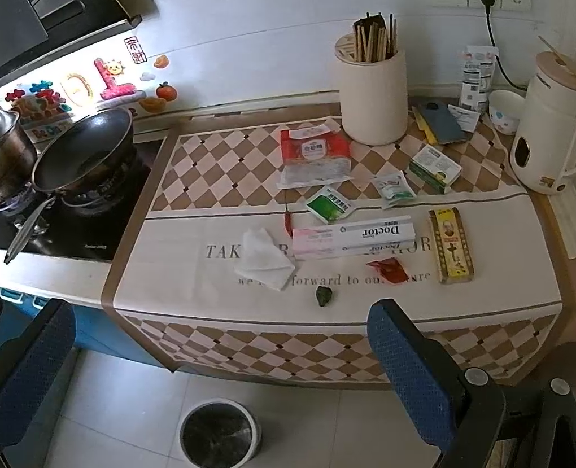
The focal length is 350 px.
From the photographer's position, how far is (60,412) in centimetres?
120.7

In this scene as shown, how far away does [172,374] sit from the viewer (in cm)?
128.4

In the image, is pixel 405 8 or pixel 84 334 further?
pixel 84 334

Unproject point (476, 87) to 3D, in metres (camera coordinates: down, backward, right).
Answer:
(-0.321, -0.680, 0.461)

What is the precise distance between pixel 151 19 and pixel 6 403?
0.86 meters

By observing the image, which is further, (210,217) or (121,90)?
(121,90)

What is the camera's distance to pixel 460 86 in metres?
0.75

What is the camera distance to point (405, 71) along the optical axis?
617 mm

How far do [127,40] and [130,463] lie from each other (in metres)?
1.50

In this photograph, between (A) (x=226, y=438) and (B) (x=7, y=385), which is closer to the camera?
(B) (x=7, y=385)

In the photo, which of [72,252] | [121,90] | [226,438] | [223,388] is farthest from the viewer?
[223,388]

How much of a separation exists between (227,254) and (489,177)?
55.0 cm

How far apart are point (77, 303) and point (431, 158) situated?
31.85 inches

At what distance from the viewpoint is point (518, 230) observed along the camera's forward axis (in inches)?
21.40

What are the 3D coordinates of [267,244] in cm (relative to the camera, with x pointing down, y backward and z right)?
(1.9, -62.5, -3.7)

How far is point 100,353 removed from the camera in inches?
54.15

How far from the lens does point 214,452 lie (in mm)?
973

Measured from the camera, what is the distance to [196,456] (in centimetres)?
90.1

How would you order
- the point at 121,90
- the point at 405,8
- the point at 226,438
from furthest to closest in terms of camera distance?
1. the point at 226,438
2. the point at 121,90
3. the point at 405,8

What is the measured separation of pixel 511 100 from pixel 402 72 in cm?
30.9

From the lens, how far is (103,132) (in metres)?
0.82

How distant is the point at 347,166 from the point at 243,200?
0.23m

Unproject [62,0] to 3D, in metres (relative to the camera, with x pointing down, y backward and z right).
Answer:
(-0.524, -0.525, -0.486)
